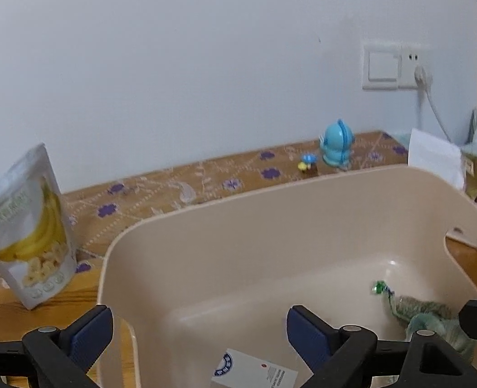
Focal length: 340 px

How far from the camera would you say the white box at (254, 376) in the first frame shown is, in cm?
21.9

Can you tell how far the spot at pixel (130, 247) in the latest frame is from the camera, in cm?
24.5

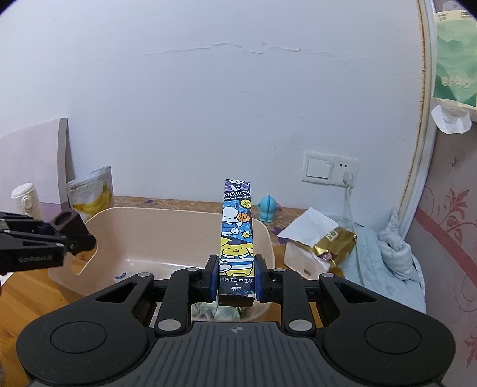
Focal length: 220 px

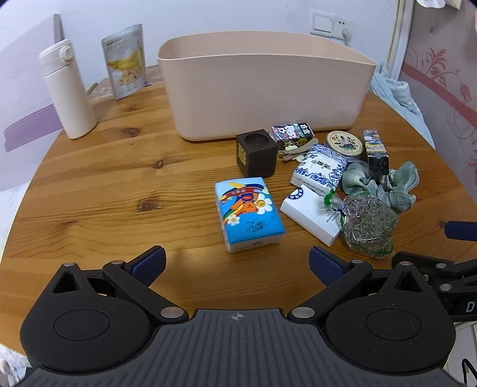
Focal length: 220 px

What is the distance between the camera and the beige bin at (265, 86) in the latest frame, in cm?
23.8

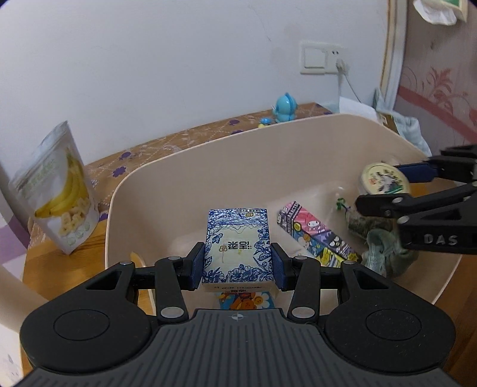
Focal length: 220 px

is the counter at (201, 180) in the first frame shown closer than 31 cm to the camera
No.

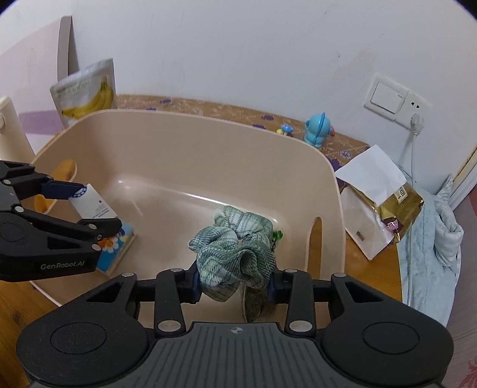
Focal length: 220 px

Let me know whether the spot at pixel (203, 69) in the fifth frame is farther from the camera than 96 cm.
No.

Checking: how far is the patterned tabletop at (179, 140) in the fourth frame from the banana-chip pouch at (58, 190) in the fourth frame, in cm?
27.4

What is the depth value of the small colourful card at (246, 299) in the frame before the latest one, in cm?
18.5

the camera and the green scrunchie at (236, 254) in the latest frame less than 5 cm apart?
No.

